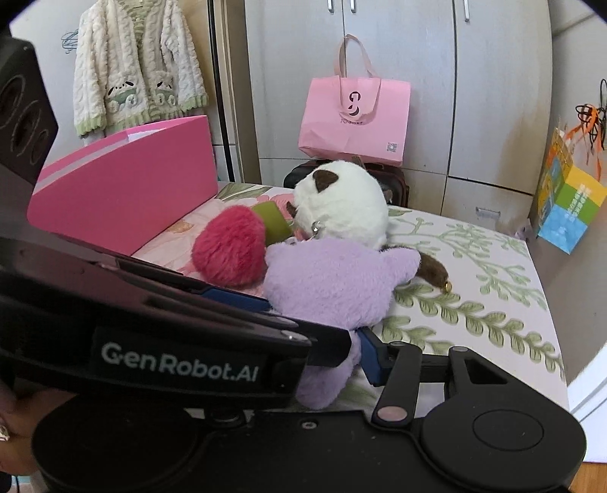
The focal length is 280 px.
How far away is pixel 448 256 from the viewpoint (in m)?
0.237

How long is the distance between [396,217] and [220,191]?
0.770 feet

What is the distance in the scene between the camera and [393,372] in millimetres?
79

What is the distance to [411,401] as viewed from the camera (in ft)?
0.200

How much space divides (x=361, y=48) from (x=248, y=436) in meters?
0.970

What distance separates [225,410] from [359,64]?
955mm

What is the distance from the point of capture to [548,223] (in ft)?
1.466

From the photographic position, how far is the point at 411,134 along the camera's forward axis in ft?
2.606

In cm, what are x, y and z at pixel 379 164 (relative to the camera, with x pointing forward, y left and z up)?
(78.2, -21.2, 31.3)

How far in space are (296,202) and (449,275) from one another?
142mm

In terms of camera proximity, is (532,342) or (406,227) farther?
(406,227)

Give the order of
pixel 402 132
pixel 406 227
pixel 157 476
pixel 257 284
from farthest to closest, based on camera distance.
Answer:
1. pixel 402 132
2. pixel 406 227
3. pixel 257 284
4. pixel 157 476

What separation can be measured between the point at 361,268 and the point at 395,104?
73.0 cm

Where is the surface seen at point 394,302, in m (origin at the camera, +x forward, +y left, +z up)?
(0.193, -0.061, -0.022)

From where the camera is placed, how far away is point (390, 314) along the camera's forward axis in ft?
0.605

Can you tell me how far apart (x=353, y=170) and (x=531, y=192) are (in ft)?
3.022

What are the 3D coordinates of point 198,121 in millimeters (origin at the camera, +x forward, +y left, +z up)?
(290, 132, 179)

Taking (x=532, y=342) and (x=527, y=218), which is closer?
(x=532, y=342)

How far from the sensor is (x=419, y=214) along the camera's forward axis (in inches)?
11.88

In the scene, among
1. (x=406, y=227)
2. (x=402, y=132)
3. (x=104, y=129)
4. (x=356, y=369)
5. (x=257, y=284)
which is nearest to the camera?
(x=356, y=369)

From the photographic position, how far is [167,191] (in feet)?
0.921

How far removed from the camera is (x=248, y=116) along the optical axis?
1.124 meters

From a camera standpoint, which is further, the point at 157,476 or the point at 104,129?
the point at 104,129
